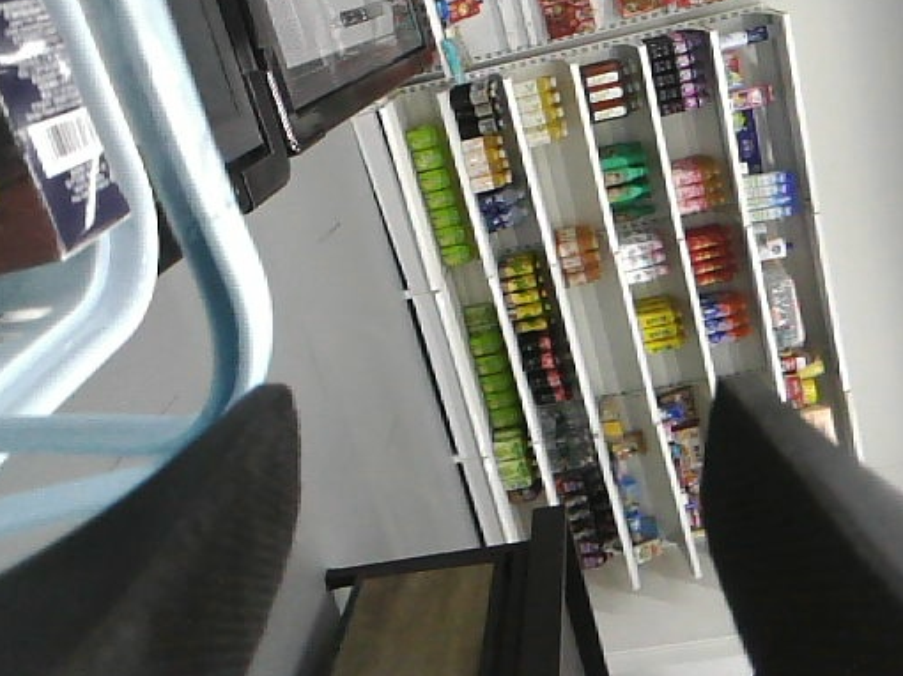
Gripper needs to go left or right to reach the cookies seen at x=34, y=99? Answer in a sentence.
The lateral correction needed for the cookies seen at x=34, y=99 is to the left.
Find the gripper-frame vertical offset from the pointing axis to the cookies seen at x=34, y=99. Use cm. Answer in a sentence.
In the eye-in-hand camera, the up/down gap between the gripper's aim and the cookies seen at x=34, y=99 is 1.0 cm up.
